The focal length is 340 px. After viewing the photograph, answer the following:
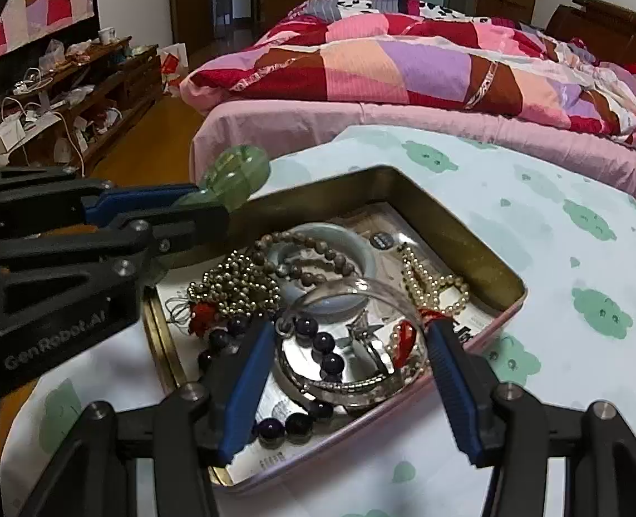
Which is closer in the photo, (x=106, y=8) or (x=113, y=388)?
(x=113, y=388)

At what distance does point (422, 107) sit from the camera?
30.45 inches

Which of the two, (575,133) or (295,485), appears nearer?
(295,485)

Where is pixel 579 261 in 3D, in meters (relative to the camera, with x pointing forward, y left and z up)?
(0.239, -0.231, -0.007)

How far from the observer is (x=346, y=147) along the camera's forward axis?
1.135 feet

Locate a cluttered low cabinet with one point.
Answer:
[68,93]

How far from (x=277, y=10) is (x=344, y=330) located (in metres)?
3.333

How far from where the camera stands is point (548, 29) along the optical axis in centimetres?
176.4

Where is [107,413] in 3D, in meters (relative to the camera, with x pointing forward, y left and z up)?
(0.066, 0.053, -0.039)

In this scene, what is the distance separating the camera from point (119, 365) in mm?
174

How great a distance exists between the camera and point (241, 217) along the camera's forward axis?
0.219 meters

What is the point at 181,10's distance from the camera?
2.452 m

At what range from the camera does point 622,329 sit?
0.188m

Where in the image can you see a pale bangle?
[324, 266]

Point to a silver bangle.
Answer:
(358, 291)

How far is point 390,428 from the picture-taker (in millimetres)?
165

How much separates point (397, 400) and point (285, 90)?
80.3cm

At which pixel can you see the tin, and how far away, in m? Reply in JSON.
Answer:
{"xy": [469, 249], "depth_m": 0.211}

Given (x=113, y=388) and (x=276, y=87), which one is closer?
(x=113, y=388)

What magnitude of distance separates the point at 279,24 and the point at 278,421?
161.1 centimetres

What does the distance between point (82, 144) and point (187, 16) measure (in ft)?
7.408
